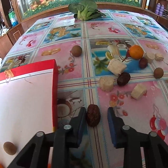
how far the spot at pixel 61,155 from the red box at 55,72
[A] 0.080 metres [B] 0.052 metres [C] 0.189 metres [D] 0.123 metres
D
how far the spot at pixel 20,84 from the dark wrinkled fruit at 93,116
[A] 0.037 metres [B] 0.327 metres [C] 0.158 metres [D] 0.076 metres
C
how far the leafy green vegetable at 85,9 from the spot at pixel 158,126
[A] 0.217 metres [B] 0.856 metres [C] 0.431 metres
C
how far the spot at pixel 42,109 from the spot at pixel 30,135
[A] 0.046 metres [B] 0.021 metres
A
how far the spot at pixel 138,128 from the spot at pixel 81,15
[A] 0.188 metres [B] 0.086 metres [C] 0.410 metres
C
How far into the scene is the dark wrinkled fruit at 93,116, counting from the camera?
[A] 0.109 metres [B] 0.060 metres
A
